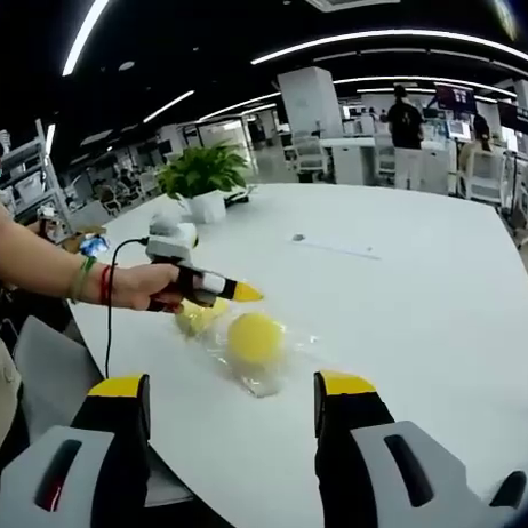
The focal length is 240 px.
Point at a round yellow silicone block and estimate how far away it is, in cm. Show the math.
Pixel: (254, 334)
Edges: (248, 364), (261, 314)
Size in pixels = √((261 − 248)² + (364 − 314)²) = 52 px
Actual size ≈ 7.7 cm
Depth = focal length × actual size / size in pixels = 240 × 7.7 / 52 = 35.5 cm
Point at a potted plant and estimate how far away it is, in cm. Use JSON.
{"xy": [205, 172], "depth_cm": 86.0}
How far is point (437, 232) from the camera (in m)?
0.500
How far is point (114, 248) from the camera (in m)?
1.106
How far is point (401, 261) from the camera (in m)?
0.455
